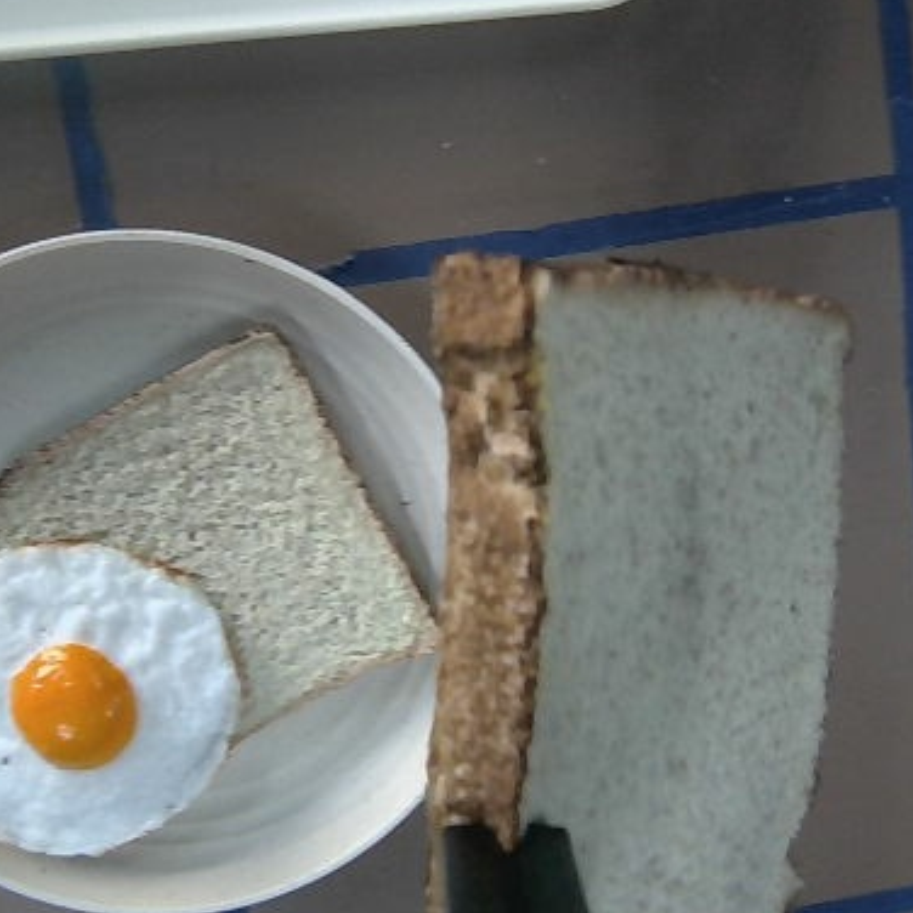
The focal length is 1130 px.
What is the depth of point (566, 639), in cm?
15.2
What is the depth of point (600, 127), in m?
0.335
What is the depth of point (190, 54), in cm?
32.0
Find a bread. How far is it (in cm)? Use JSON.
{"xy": [644, 414], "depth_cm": 16.2}
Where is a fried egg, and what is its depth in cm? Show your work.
Pixel: (78, 693)
Endpoints: (77, 545), (77, 853)
Span in the image = 853 - 545 = 308 px
Actual span ≈ 9.2 cm
Depth = focal length · actual span / span in the image = 1130 · 9.2 / 308 = 33.8 cm
